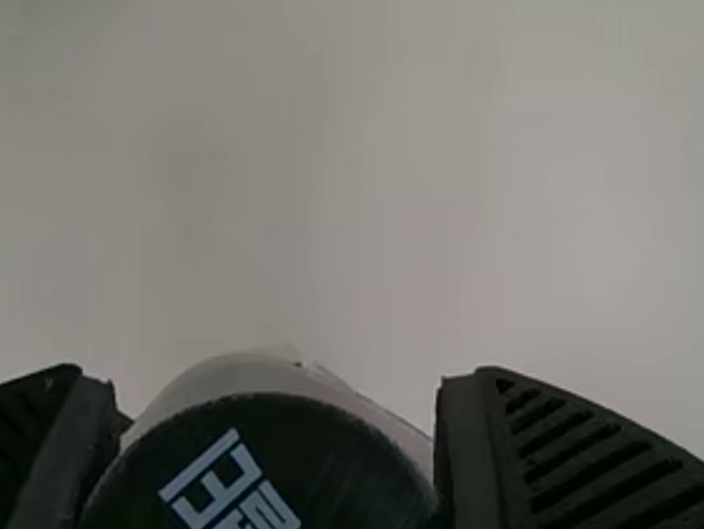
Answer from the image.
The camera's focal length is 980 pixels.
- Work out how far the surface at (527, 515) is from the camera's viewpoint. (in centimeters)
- Its depth is about 9.4 centimeters.
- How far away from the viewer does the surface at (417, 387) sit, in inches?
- That's 12.8 inches.
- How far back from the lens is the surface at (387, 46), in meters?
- It's roughly 0.374 meters from the lens.
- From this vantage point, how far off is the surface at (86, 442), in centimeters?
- Looks like 10.7 centimeters.
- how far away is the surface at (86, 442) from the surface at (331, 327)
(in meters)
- I'd say 0.224 meters.
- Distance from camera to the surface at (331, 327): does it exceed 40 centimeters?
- No
